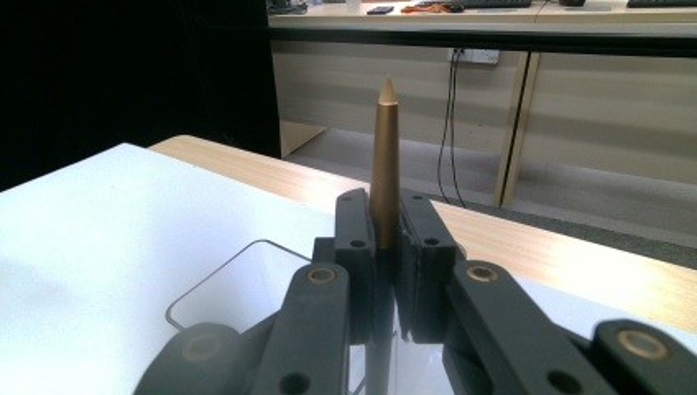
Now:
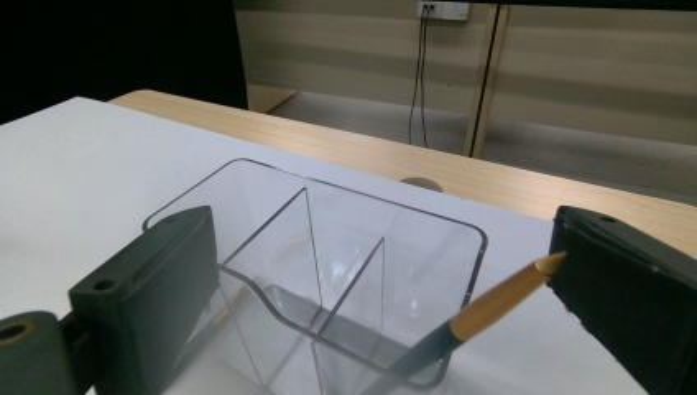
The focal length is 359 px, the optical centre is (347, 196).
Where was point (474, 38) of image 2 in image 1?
[505, 80]
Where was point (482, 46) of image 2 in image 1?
[513, 88]
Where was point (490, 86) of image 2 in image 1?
[522, 127]
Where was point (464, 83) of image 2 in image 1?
[495, 123]
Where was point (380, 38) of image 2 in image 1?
[410, 80]
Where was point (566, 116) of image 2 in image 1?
[604, 158]
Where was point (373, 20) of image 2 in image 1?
[404, 63]
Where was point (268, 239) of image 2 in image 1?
hidden
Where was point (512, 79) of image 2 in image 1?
[545, 121]
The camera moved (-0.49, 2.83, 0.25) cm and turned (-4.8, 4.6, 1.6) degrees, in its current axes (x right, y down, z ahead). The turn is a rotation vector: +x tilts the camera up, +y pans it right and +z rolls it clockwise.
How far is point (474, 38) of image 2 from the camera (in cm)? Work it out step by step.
In image 1: (505, 80)
Lens distortion: small
With the camera's turn undone = (505, 80) rotated by (4.8, -4.6, -1.6) degrees = (472, 46)
Parallax in y = 46 - 38 = 8 px, too small to triangulate
Depth ≈ 124.5 cm
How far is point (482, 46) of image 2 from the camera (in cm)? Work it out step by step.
In image 1: (513, 88)
Lens distortion: small
With the camera's turn undone = (513, 88) rotated by (4.8, -4.6, -1.6) degrees = (480, 54)
Parallax in y = 54 - 46 = 8 px, too small to triangulate
Depth ≈ 124.4 cm
